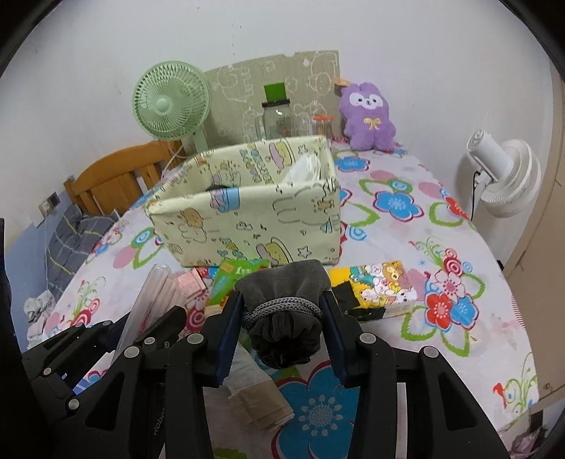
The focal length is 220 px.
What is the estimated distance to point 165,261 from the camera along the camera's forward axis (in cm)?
27.8

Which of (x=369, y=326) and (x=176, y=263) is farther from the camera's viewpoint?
(x=176, y=263)

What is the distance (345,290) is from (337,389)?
0.270ft

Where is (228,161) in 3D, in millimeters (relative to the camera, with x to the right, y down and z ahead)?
(-78, -120, 305)

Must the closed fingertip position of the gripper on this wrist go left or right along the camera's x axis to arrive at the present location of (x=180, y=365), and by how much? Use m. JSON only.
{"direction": "left", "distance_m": 0.034}

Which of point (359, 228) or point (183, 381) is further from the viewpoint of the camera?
point (359, 228)

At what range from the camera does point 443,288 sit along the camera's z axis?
175mm

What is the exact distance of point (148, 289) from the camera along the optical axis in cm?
12.9

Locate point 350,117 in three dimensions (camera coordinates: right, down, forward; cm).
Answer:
(17.7, -31.7, 46.8)

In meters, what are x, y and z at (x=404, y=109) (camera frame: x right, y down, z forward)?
(0.380, -0.406, 0.497)

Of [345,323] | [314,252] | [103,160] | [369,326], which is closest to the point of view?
[345,323]

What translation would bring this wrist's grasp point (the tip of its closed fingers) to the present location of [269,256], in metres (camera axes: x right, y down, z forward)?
(-0.012, -0.021, 0.095)

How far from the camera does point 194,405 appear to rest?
1.73 inches

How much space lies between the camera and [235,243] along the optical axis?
0.703 ft

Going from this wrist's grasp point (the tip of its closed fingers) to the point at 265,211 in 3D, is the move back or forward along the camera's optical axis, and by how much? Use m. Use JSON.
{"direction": "forward", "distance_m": 0.056}

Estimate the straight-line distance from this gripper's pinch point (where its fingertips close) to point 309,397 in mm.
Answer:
83

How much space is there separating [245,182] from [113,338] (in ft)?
0.906

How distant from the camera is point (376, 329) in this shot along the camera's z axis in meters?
0.164

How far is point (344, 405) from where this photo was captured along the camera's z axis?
0.398 ft

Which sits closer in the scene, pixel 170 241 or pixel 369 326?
pixel 369 326

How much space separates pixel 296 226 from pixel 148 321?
145 mm

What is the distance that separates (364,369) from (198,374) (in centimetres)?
5.7

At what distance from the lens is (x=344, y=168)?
40.6cm

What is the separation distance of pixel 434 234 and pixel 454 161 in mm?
599

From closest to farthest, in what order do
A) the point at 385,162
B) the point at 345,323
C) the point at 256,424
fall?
the point at 345,323 < the point at 256,424 < the point at 385,162

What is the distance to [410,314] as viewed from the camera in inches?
6.55

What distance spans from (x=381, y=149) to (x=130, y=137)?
35.34 inches
